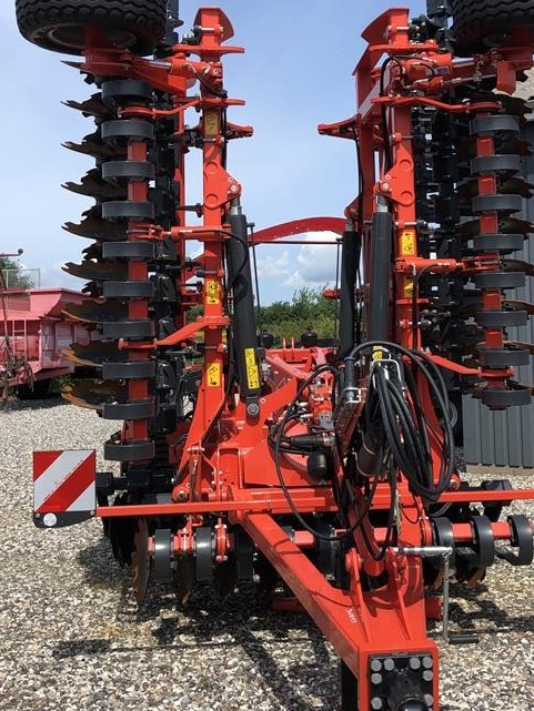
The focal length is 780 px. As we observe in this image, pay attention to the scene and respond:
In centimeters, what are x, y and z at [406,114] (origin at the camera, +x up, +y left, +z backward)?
(151, -88, -474)

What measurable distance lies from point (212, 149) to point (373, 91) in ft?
3.77

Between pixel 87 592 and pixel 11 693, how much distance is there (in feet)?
4.88

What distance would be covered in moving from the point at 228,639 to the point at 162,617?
57 centimetres

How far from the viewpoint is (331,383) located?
5159mm

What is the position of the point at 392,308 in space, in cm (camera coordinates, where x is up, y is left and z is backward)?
(30, -79, -484)

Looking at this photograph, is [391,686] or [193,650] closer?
[391,686]

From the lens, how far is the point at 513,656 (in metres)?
4.13

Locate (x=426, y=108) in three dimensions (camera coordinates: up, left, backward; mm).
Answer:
(1593, -1027, -4859)

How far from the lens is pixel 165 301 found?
494cm

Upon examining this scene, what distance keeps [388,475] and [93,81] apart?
10.1 ft

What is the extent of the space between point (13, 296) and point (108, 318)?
1430cm

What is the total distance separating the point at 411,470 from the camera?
260 centimetres

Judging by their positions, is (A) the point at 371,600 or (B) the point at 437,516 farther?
(B) the point at 437,516

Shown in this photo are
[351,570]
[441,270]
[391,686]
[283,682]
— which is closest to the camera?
[391,686]

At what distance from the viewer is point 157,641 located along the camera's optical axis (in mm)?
4542

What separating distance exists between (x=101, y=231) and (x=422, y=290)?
2.10m

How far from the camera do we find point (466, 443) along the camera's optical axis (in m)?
9.49

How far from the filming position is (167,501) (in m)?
4.75

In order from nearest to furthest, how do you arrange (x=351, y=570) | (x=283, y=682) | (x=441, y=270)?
(x=351, y=570) < (x=283, y=682) < (x=441, y=270)

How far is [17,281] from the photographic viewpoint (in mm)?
20300

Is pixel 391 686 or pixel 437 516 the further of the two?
pixel 437 516

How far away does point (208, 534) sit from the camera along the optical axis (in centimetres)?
433
